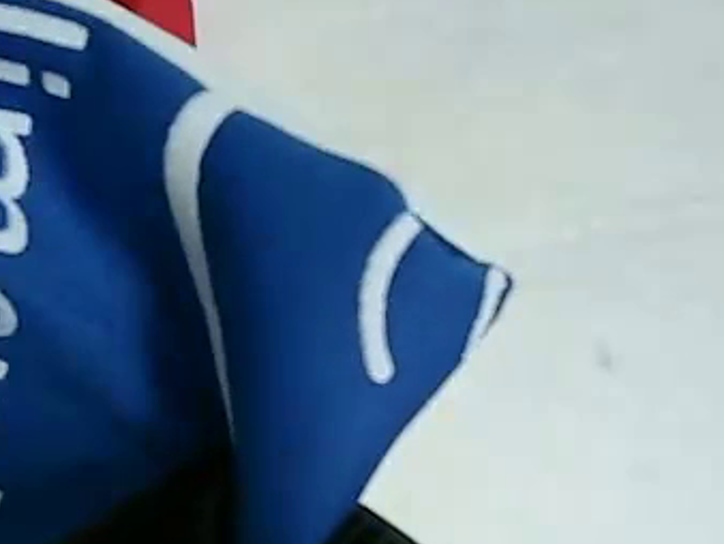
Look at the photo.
the camera and the point at (598, 264) less than 40 centimetres apart? Return a boolean.
true
Is the point at (24, 356) less than 20 centimetres away from where the picture was taken? Return a boolean.
true
Taking depth into account, what's the distance between the point at (513, 247) and the point at (637, 367)? Roughly is fine. Don't use digits.
four centimetres
